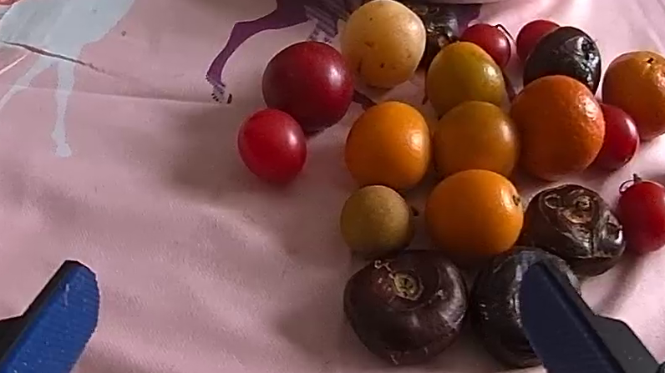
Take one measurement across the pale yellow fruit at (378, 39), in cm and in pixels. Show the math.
Actual span ≈ 4.1 cm
Opposite edges: (348, 18), (417, 67)
Span in pixels = √((417 - 348)² + (67 - 18)²) = 85 px
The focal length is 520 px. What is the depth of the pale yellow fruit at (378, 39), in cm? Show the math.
Depth = focal length × actual span / span in pixels = 520 × 4.1 / 85 = 25.1 cm
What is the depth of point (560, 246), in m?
0.172
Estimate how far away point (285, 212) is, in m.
0.210
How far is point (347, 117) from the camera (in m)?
0.247
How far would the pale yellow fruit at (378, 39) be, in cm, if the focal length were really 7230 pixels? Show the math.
Depth = focal length × actual span / span in pixels = 7230 × 4.1 / 85 = 348.7 cm
